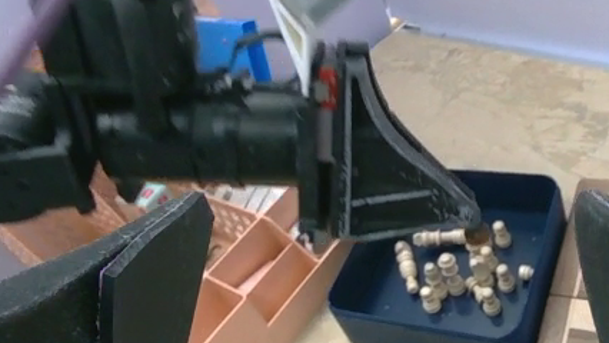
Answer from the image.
The side of the gripper that the blue tray at column 455, row 337 is on is the right.
Looking down the gripper's axis, the fingertips are behind the blue tray at column 455, row 337 by 105 mm.
